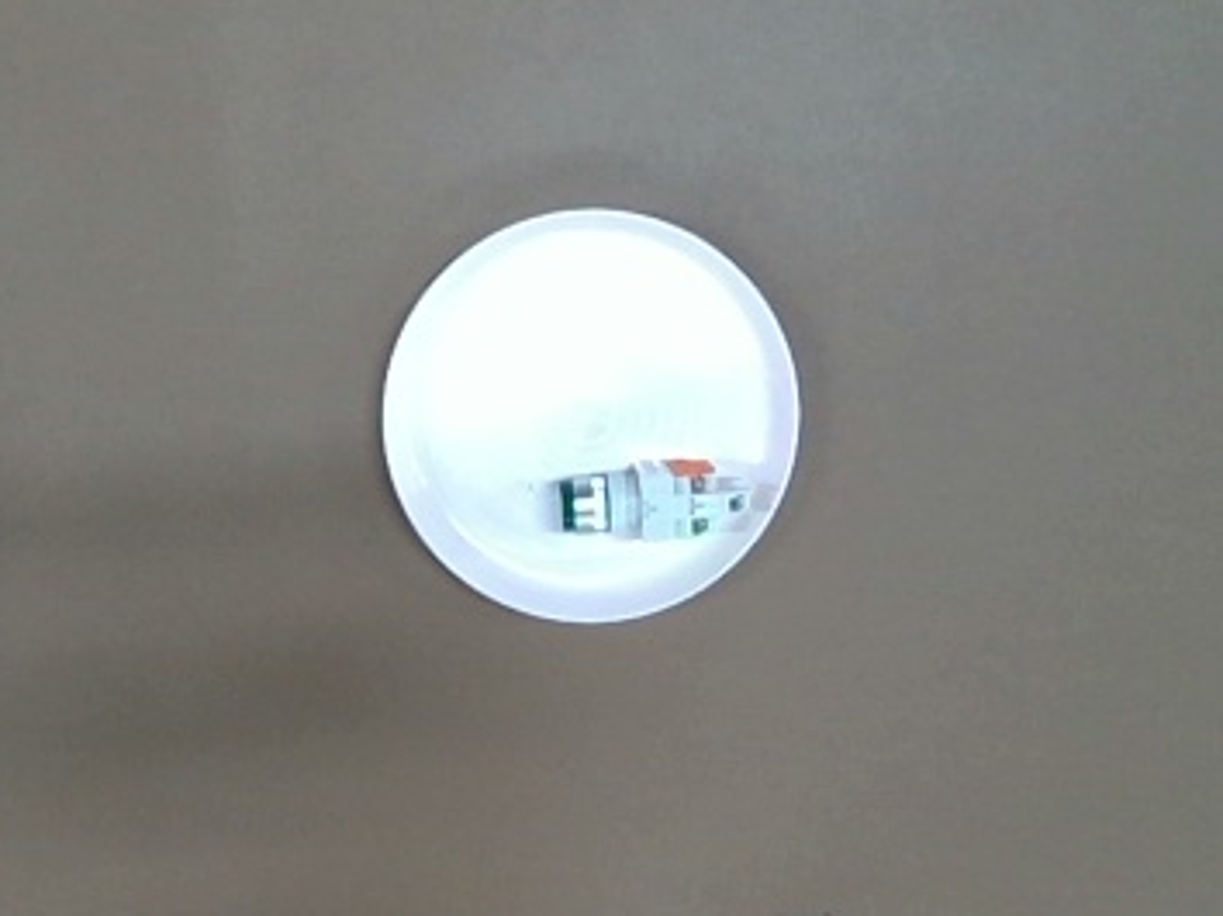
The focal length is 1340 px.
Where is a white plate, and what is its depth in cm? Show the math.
Location: (592, 340)
Endpoints: (385, 416), (799, 416)
Size in the image = 799 - 385 = 414 px
Actual size: about 18.6 cm
Depth = focal length * actual size / size in the image = 1340 * 18.6 / 414 = 60.2 cm
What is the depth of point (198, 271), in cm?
60.8
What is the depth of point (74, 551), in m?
0.628
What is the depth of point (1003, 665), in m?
0.624
